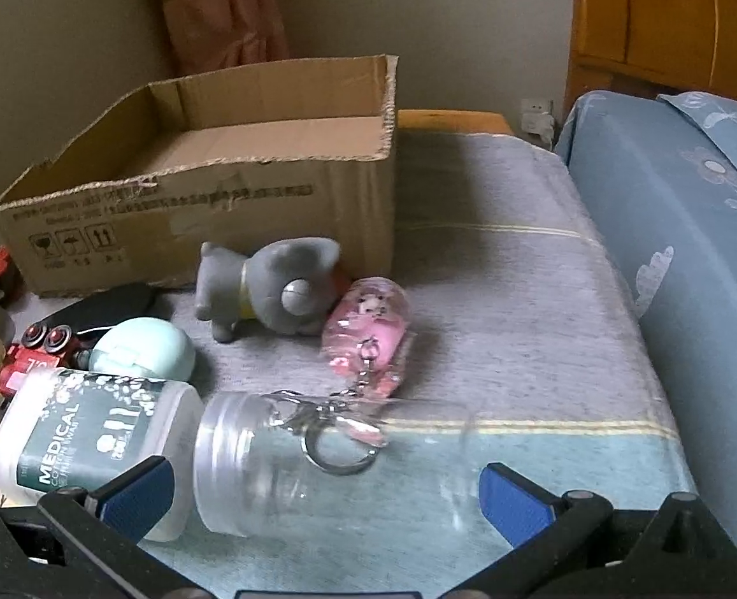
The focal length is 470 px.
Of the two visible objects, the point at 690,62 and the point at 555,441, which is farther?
the point at 690,62

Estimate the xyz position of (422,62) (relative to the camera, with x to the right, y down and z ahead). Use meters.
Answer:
(0.147, -0.618, 1.121)

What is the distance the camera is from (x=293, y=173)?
217 millimetres

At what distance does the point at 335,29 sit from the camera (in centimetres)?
107.0

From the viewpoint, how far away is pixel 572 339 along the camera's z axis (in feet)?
0.76

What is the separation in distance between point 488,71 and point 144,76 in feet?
2.73

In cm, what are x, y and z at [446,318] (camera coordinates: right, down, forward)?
(4.1, 1.0, 24.5)

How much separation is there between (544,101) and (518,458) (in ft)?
4.01

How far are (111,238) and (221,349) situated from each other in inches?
3.77

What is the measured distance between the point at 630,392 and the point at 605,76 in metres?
1.00

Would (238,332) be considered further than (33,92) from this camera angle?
No

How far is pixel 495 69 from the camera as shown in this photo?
1114 mm

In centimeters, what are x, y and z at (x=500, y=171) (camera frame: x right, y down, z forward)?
(10.9, -10.6, 36.9)

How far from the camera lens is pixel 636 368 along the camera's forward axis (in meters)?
0.22

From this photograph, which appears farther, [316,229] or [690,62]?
[690,62]

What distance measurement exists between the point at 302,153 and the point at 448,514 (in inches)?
11.74

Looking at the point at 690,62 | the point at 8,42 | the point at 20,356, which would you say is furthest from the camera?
the point at 690,62

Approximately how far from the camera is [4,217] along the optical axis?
229mm

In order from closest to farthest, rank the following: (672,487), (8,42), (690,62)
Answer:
(672,487), (8,42), (690,62)

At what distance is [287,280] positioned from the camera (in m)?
0.21

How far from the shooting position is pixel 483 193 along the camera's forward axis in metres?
0.34

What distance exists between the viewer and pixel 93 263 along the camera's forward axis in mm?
255

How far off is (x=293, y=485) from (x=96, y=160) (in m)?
0.33
